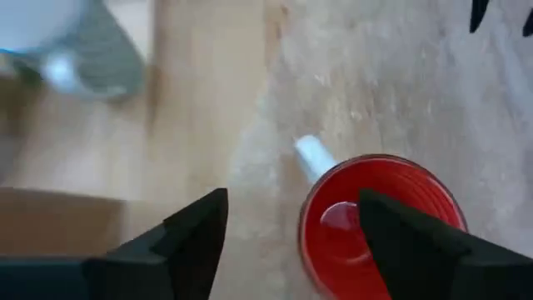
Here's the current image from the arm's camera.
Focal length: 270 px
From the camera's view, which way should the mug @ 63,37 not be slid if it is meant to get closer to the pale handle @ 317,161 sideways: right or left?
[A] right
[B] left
B
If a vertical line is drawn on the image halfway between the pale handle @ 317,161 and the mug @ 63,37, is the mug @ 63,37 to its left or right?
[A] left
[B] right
A
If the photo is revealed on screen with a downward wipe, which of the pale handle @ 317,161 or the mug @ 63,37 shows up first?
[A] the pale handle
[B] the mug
B
